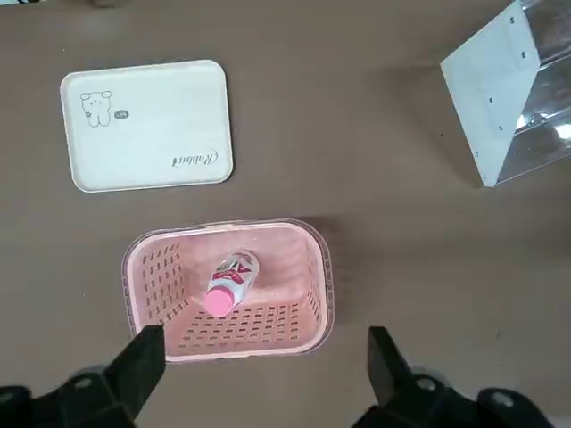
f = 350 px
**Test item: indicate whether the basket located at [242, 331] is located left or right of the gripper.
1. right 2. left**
2.

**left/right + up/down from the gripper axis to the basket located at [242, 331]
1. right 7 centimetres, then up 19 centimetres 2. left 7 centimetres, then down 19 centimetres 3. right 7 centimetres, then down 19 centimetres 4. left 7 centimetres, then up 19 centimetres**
2.

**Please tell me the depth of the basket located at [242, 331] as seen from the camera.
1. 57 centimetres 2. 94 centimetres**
1.

